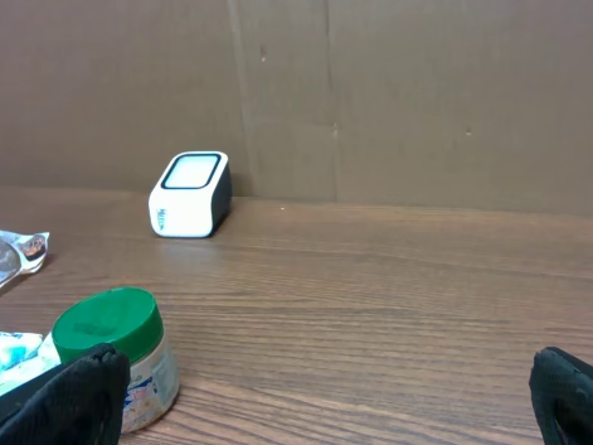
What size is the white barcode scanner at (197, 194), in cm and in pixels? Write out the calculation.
Actual size ≈ 11.1 cm
Endpoints: (150, 194), (231, 194)
Size in pixels = 231 - 150 = 81 px
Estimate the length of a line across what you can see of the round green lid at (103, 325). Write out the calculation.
Actual size ≈ 6.9 cm
Endpoints: (54, 325), (161, 325)
Size in pixels = 161 - 54 = 107 px
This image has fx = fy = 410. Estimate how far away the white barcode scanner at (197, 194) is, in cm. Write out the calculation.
Depth = focal length · actual size / size in pixels = 410 · 11.1 / 81 = 56.2 cm
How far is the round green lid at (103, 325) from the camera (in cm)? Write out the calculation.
Depth = focal length · actual size / size in pixels = 410 · 6.9 / 107 = 26.4 cm
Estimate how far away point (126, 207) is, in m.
0.676
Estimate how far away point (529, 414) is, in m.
0.288
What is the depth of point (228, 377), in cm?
33.4
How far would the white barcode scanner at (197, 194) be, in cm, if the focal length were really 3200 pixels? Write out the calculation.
Depth = focal length · actual size / size in pixels = 3200 · 11.1 / 81 = 438.5 cm
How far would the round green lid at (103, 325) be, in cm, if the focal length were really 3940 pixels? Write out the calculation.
Depth = focal length · actual size / size in pixels = 3940 · 6.9 / 107 = 254.1 cm
